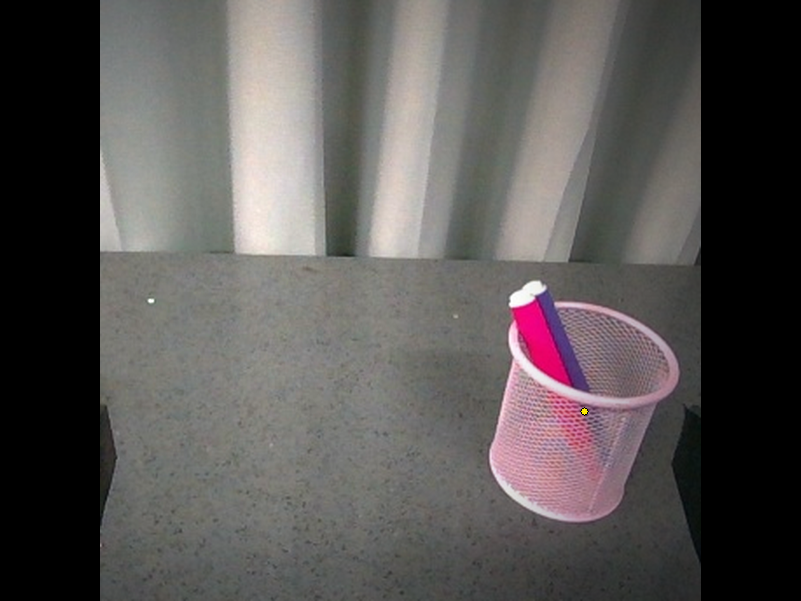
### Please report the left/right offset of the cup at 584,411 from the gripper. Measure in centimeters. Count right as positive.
12.4

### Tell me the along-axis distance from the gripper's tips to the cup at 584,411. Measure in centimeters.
19.8

